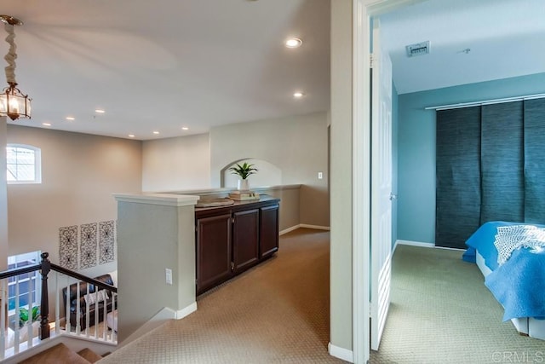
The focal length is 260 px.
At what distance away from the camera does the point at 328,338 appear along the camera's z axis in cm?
180

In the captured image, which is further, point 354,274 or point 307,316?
point 307,316

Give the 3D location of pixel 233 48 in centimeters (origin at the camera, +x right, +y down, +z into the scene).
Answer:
(-38, -132, 259)

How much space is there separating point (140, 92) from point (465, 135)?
4.92m

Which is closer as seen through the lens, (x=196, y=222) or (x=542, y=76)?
(x=196, y=222)

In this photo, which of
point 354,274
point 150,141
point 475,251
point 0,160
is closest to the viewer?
point 354,274

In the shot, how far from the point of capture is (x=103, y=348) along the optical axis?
11.0 feet

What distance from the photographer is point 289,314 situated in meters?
2.16

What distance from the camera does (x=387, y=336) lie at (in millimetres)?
1869

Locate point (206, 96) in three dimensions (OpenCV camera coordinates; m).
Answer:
(-1.06, -1.37, 4.19)

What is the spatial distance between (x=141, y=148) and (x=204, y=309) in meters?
8.50

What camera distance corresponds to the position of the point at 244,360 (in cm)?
162

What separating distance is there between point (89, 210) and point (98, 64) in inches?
251

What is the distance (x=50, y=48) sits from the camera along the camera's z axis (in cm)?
257

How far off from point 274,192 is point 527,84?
12.8 feet

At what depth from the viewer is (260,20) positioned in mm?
2129

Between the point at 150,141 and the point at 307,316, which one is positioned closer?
the point at 307,316

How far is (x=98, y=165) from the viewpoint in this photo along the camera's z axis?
26.6 feet

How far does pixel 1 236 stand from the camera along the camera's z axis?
4.40 meters

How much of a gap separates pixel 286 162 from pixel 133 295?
387 cm

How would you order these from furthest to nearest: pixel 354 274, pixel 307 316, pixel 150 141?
1. pixel 150 141
2. pixel 307 316
3. pixel 354 274

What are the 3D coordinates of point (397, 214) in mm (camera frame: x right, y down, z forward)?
(2050, 532, 4293)

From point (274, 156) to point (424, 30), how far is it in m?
3.77
